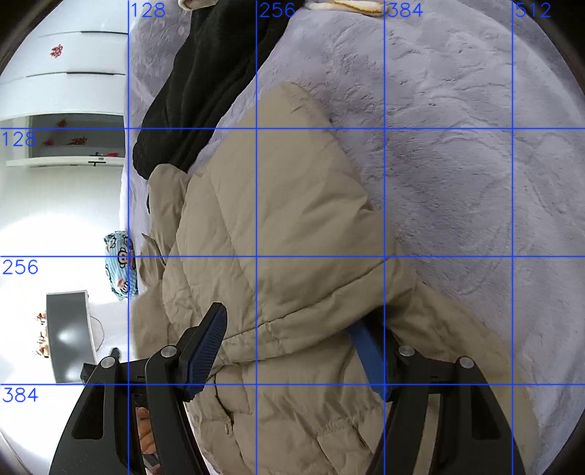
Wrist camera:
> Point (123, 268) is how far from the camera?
roughly 62.9 centimeters
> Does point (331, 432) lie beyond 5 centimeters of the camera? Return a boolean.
true
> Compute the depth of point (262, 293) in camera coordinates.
roughly 11.4 centimeters
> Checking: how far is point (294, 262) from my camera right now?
roughly 9.9 centimeters
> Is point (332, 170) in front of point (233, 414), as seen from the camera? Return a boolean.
true
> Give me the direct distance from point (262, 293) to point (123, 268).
roughly 76.0 centimeters
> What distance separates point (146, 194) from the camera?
roughly 47.2 centimeters
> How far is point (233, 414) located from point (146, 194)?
roughly 51.7 centimeters
